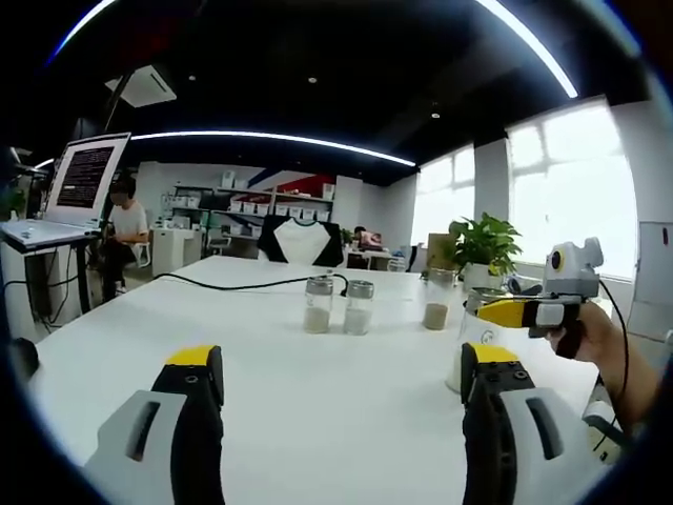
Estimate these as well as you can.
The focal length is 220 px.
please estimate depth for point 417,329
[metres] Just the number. 0.40
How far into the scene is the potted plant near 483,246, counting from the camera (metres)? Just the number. 0.81
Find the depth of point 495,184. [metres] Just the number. 2.28
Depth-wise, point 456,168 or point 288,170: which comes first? point 456,168
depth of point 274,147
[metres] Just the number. 4.28
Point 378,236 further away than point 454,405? Yes.
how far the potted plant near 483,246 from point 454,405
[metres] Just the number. 0.81
